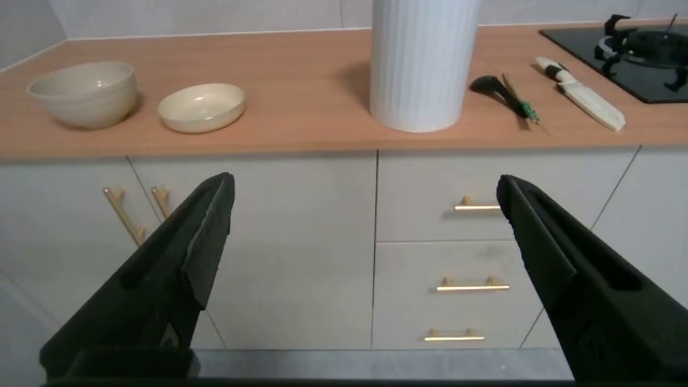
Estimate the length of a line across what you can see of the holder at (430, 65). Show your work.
Actual span: about 12.6 cm
Opposite edges: (371, 64), (468, 67)
Span in pixels = sqrt((468 - 371)^2 + (67 - 64)^2) = 97 px
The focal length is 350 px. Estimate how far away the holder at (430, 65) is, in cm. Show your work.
Distance from the camera = focal length * actual span / span in pixels = 350 * 12.6 / 97 = 45.5 cm
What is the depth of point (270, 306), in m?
0.780
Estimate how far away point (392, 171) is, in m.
0.523
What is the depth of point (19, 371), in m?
0.797
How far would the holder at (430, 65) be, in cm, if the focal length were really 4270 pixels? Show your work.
Distance from the camera = focal length * actual span / span in pixels = 4270 * 12.6 / 97 = 554.7 cm
